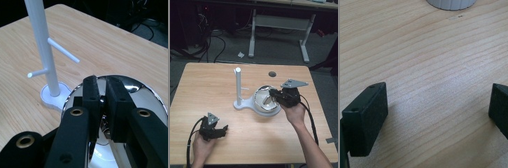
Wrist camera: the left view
Looking at this photo, what's the depth of the white peg stand at <42, 45>? Give it in centimeters. Answer: ~21 centimeters
From this vantage point, how far off is the shiny metal bowl at <146, 94>? Give it in centimeters. Answer: ~18 centimeters
How far off is the surface at <129, 21> from whoever took this picture? Give it in centimeters. Answer: ~153 centimeters
What is the Euclidean distance between the shiny metal bowl at <146, 94> and the white peg stand at <42, 45>? Give it in centimeters. Answer: ~15 centimeters
Does the surface at <131, 11> lie farther from the camera than the surface at <143, 75>? Yes or no? Answer: yes
What's the z-distance of the surface at <148, 129> from the camera? Give it in centimeters. Answer: ~6 centimeters
Work out how far the surface at <140, 83> is from the camera's viewpoint. Give it in centimeters. Answer: ~18 centimeters
